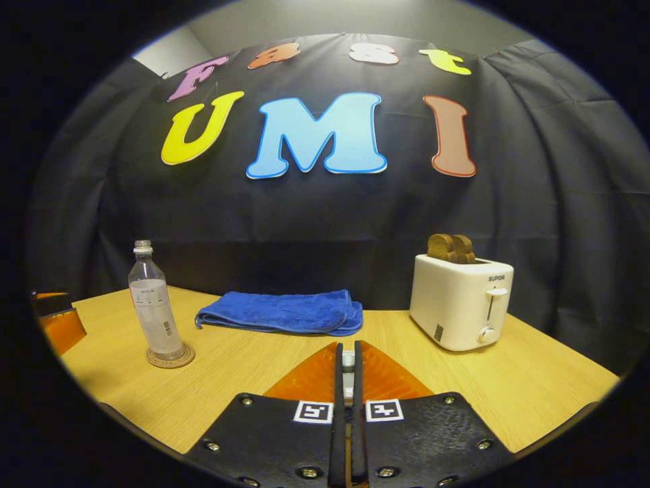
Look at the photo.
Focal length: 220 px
Operator: The white toaster at <461, 301> and the folded blue towel at <281, 311>: which of them is farther from the lens?
Robot: the folded blue towel
Operator: How far into the scene is pixel <184, 211>, counting from the camera?
Robot: about 548mm
Operator: Am I right that pixel <210, 369> is closer to the camera than pixel <496, 172>, or not?
Robot: yes
Operator: What distance separates pixel <290, 136> from the camera?
Robot: about 504mm
Operator: Quick one: depth of pixel <370, 375>?
Robot: about 92mm
Operator: What's the range from the camera to pixel <235, 272>?
Robot: about 556mm
Operator: Give the depth of pixel <263, 261> relative to the camera.
Robot: about 539mm
